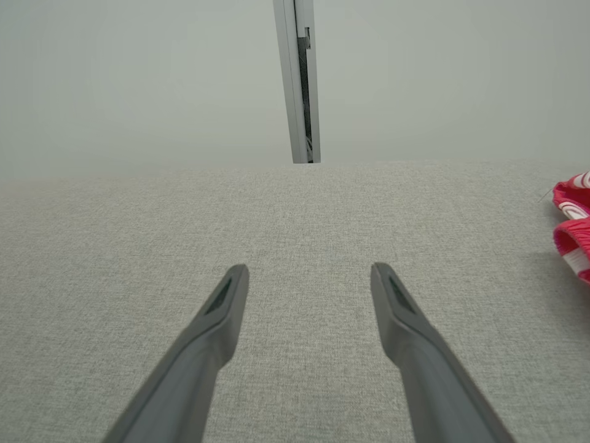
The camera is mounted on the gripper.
> Estimate the camera's range to the point at (158, 263). (Unit: centimeters) Digits only.
24.1
> In this picture, how far from the camera is the point at (166, 67)? (Unit: centimeters) Digits only.
53.9
> Quick sanity check: the point at (201, 80) more than 30cm out from the camera?
yes
> Of the point at (533, 143) and the point at (385, 218), which is a longer way from the camera?
point at (533, 143)
> What distance separates the point at (223, 143) from the camera? (Unit: centimeters) Digits only.
62.2
> Measure how far the point at (166, 67) and the point at (223, 143) are from each other. (Unit: centimeters) Digits only.
16.5
> Tell me how far into the scene the point at (77, 203) sits, measured from the camera. (Unit: centimeters) Digits only.
35.0
